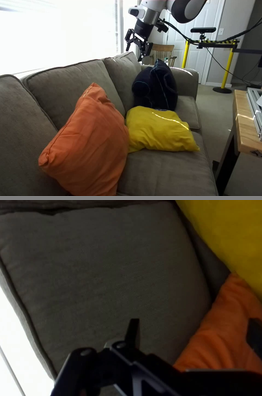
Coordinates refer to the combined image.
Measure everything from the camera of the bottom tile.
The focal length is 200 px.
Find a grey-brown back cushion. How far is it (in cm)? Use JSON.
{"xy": [103, 268], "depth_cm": 40.7}
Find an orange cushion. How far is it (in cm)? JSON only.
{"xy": [218, 336], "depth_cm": 41.0}
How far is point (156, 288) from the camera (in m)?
0.463
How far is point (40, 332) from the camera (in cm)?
36.0
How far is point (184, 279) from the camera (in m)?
0.523
